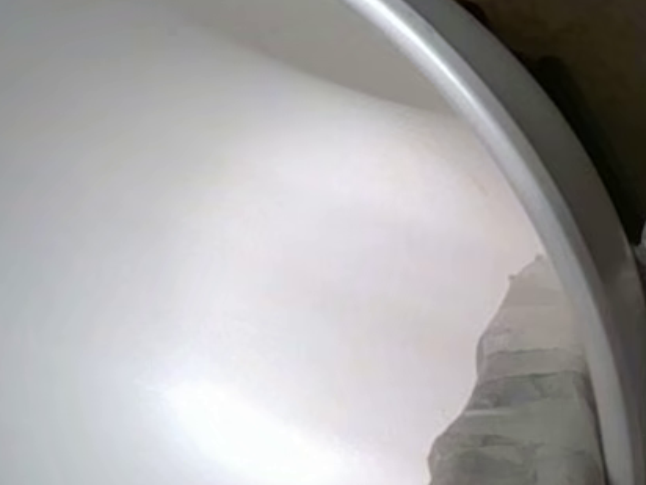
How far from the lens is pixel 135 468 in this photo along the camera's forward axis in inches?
6.48

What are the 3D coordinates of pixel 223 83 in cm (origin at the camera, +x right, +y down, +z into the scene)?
(-1.3, -2.2, 15.1)

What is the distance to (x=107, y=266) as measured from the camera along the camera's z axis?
0.16m

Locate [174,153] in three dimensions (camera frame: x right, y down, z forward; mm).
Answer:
(-21, -13, 158)

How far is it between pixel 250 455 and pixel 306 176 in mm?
46

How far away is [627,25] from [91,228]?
56.1cm

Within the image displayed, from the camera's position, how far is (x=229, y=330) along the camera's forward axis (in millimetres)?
167

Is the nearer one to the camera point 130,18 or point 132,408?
point 130,18

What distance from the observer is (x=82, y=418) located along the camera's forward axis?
0.16 meters

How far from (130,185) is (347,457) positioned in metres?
0.05

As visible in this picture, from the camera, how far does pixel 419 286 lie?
155mm

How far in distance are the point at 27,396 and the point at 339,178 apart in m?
0.06

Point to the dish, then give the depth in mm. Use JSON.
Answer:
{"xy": [127, 353], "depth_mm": 166}

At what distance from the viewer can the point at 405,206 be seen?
153mm

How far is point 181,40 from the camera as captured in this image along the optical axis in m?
0.14

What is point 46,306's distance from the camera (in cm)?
16.1
